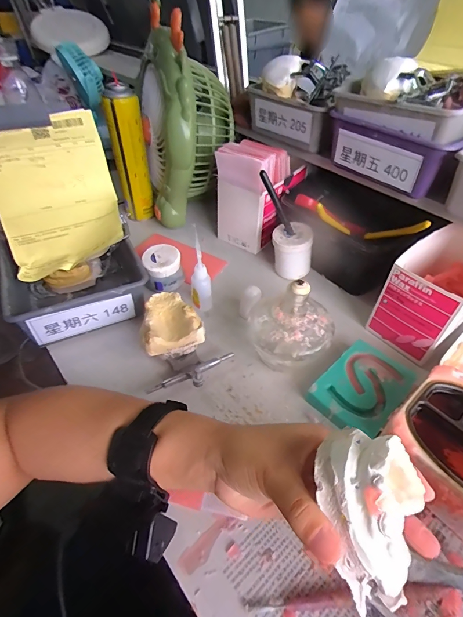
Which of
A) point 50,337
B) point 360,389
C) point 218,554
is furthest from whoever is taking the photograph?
point 50,337

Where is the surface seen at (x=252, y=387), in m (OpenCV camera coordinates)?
(0.023, 0.088, 0.373)

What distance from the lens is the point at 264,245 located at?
555mm

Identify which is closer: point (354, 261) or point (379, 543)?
point (379, 543)

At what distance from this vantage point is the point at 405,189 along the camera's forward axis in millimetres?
405

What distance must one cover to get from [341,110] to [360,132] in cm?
3.7

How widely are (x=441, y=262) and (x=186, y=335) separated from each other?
1.211ft

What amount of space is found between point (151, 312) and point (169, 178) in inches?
10.21

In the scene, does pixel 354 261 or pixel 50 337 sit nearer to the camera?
pixel 50 337

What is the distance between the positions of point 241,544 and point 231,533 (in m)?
0.011

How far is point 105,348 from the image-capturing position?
415 millimetres

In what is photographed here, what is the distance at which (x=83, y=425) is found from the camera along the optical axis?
0.271m

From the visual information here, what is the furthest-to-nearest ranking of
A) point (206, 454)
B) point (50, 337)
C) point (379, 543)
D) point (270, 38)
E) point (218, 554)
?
point (270, 38) > point (50, 337) > point (218, 554) > point (206, 454) > point (379, 543)

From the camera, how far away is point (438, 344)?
372mm

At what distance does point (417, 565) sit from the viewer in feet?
0.669

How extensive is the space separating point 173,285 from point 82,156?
209 millimetres

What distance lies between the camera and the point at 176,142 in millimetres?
487

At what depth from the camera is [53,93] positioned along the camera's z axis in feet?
3.704

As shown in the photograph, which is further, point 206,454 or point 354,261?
point 354,261

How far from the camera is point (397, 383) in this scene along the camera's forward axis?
0.353 meters

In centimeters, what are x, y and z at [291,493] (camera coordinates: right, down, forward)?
(3.3, 10.2, 18.6)

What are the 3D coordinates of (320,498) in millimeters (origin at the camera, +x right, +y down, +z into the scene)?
(48, 103, 182)

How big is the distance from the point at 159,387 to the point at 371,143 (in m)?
0.386
